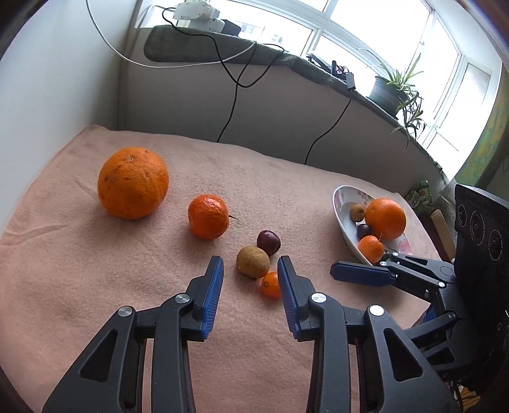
To centre the peach cloth at pixel [95, 286], which direction would be productive to pan, left or right? Answer: left
If the large orange at pixel [133, 183] and the dark cherry at pixel [269, 242] swapped places, on which side of the large orange at pixel [133, 183] would the dark cherry at pixel [269, 242] then be in the image, right or left? Answer: left
